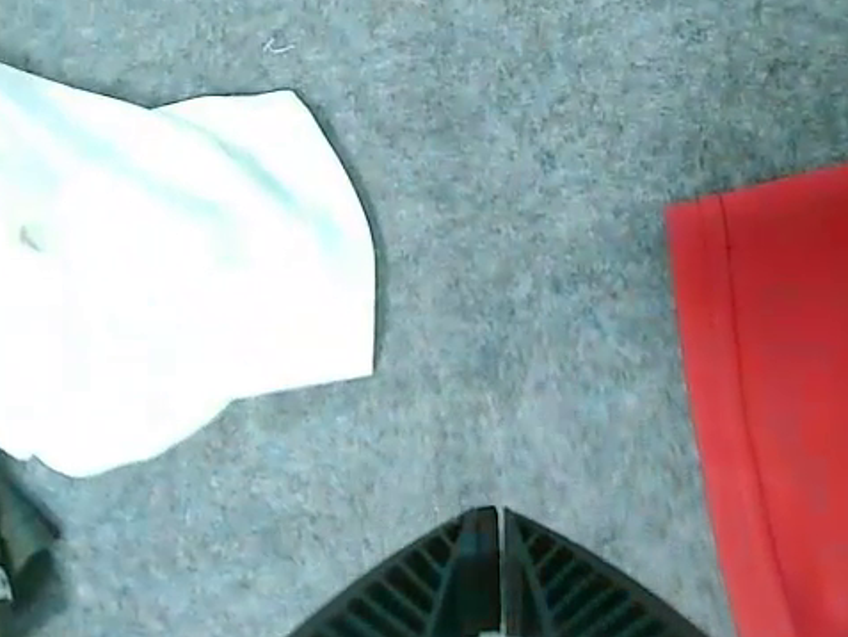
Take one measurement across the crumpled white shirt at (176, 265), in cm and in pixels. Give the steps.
Actual size ≈ 11.0 cm
Edges: (176, 104), (176, 443)
Apparent size = 443 − 104 = 339 px
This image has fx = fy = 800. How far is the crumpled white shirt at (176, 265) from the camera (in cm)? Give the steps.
Depth = focal length × actual size / apparent size = 800 × 11.0 / 339 = 26.0 cm
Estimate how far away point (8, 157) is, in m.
0.254
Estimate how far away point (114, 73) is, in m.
0.274
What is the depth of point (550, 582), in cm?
11.4
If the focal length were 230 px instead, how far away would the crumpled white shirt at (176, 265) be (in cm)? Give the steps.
Depth = focal length × actual size / apparent size = 230 × 11.0 / 339 = 7.5 cm
